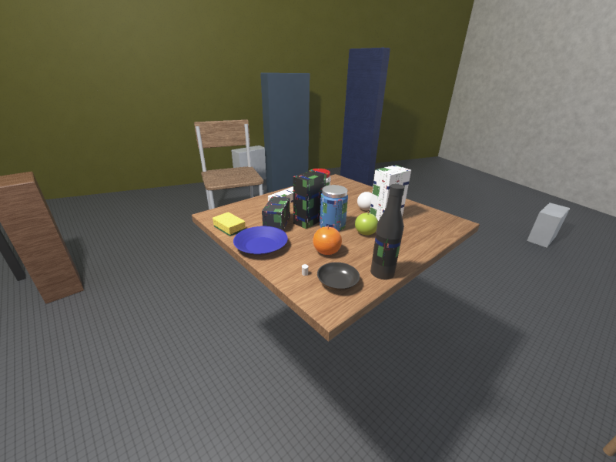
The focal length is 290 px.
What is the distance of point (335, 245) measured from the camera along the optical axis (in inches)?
30.52

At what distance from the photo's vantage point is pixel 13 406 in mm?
1207

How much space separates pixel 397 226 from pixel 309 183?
0.323 meters

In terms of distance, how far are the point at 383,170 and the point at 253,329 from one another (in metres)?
1.104

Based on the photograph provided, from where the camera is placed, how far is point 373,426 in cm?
116.0

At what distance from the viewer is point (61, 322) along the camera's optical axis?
160.1 cm

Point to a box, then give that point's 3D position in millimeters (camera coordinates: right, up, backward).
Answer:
(383, 185), at (239, 142, -927)

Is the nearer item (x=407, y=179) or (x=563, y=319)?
(x=407, y=179)

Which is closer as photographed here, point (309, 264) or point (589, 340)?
point (309, 264)

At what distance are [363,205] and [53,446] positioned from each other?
143.9 centimetres

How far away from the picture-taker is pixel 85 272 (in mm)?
1988

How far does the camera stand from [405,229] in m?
0.948

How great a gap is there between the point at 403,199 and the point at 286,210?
0.392 metres

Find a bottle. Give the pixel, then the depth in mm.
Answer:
(388, 236), 663 mm

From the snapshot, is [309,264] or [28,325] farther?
[28,325]

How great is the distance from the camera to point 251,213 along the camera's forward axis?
3.388ft

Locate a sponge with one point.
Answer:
(229, 224)

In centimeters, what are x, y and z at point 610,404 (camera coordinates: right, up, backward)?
(129.2, -74.1, -125.4)

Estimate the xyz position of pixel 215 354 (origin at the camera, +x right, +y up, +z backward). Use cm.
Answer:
(-45.4, -60.5, -143.8)

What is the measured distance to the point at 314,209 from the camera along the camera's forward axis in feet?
3.076

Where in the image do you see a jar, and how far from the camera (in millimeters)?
(333, 207), 880 millimeters
